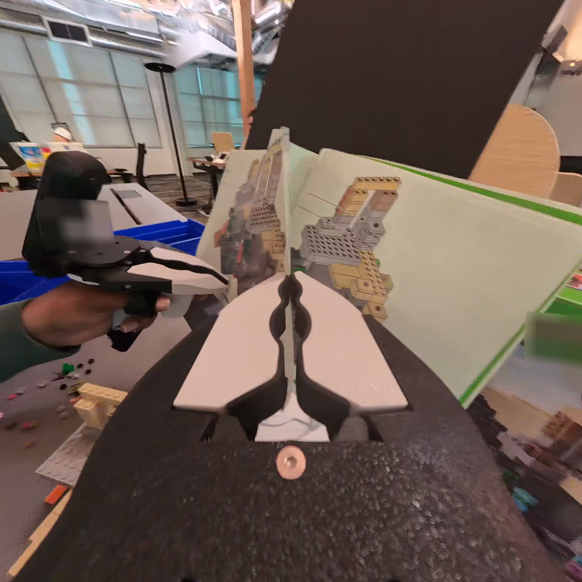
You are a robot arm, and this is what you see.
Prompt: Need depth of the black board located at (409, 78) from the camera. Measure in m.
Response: 0.174 metres

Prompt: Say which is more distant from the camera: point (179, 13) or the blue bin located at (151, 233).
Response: point (179, 13)

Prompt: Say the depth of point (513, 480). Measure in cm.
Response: 19.4 centimetres

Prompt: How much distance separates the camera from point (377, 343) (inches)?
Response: 3.3 inches

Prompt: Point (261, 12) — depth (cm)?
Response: 344.7 centimetres

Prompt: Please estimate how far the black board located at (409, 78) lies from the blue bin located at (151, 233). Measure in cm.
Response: 81.7 centimetres

